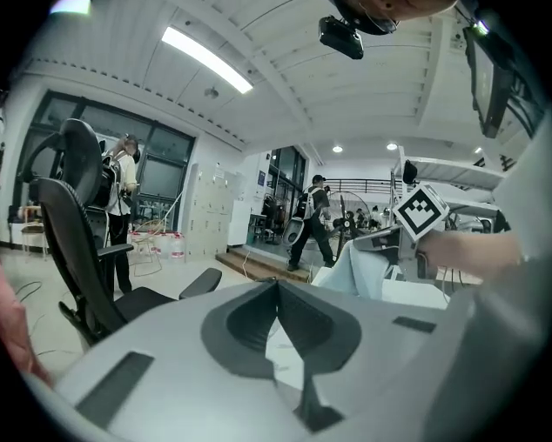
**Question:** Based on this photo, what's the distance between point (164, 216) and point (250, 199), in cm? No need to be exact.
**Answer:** The distance from point (164, 216) to point (250, 199) is 221cm.

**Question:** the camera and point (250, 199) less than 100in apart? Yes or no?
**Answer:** No.

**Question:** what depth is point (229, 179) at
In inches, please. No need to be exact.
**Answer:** Relative to the camera, point (229, 179) sits at a depth of 103in.

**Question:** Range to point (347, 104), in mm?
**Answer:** From the lens, point (347, 104) is about 1482mm away.

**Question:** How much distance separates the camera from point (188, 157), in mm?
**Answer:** Point (188, 157) lies at roughly 2410mm from the camera.

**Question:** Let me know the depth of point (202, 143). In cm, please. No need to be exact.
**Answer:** The estimated depth of point (202, 143) from the camera is 236cm.

